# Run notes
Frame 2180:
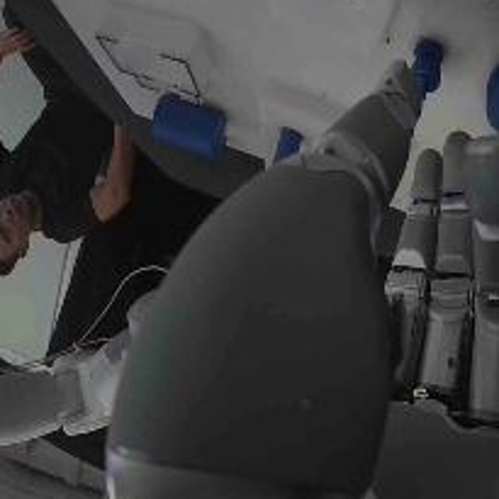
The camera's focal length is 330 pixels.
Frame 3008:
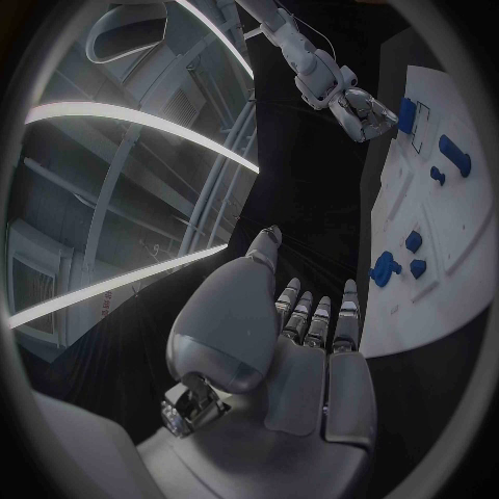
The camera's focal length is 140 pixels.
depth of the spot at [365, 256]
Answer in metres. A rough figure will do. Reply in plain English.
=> 0.28 meters or so.
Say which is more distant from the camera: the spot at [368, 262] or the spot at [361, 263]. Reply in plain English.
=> The spot at [361, 263], it's more distant.
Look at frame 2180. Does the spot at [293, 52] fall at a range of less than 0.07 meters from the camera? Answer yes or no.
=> No
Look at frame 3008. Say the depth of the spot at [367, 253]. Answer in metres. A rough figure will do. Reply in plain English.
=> Maybe 0.27 meters.
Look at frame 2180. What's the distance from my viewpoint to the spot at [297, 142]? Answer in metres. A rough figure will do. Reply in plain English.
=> I'd estimate 0.22 meters.
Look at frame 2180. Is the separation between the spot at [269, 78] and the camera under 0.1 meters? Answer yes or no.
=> No
